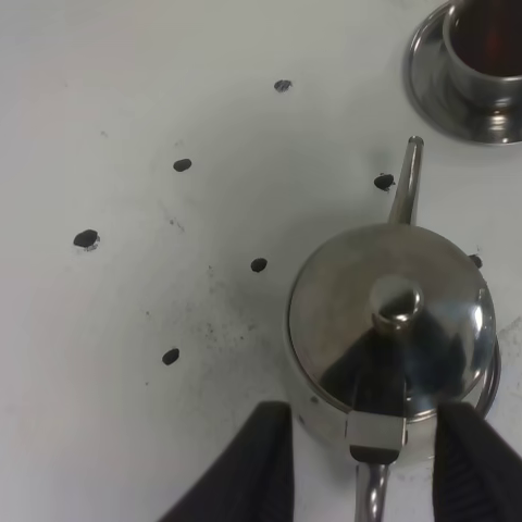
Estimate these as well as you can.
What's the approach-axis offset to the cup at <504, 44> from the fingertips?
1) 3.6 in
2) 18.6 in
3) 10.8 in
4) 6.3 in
3
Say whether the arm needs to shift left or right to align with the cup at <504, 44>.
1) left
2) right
2
